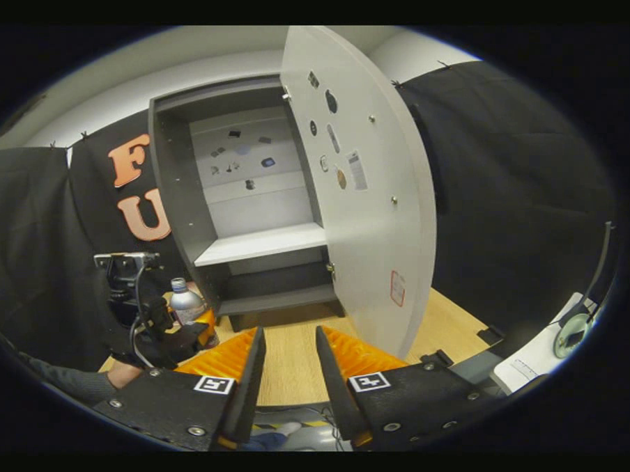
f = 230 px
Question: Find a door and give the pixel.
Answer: x=366, y=182

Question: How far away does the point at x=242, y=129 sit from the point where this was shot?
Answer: approximately 30.1 inches

